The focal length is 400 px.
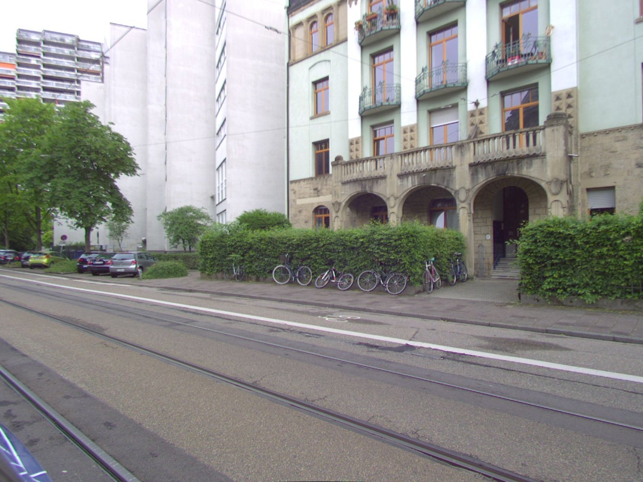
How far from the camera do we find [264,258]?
16.4 metres

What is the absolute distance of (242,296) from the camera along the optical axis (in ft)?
42.3

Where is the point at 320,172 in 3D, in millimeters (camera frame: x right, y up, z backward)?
(-76, 4319, -26087)

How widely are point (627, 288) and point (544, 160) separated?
5.76m

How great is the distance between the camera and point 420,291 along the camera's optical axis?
477 inches

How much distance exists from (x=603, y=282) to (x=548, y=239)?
1442 millimetres

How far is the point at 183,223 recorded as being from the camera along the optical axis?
30.3m

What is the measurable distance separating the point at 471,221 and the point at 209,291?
9924 millimetres

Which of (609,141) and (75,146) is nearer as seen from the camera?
(609,141)

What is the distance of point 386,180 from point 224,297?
27.3 ft

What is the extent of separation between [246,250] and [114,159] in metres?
16.8

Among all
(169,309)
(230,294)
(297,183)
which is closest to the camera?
(169,309)

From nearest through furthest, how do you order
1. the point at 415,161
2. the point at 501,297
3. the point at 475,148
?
the point at 501,297 < the point at 475,148 < the point at 415,161

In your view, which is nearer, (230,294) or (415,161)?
(230,294)

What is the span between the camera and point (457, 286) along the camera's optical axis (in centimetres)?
1336

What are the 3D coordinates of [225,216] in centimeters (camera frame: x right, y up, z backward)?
(-685, 171, -2866)

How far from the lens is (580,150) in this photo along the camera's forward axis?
14.1 metres

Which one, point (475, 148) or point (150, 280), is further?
point (150, 280)

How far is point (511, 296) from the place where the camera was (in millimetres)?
11066

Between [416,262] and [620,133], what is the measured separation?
8.43m

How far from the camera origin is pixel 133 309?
10172mm

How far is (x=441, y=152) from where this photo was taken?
51.4 feet

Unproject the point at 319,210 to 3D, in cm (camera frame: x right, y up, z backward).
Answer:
(-12, 168, -2289)
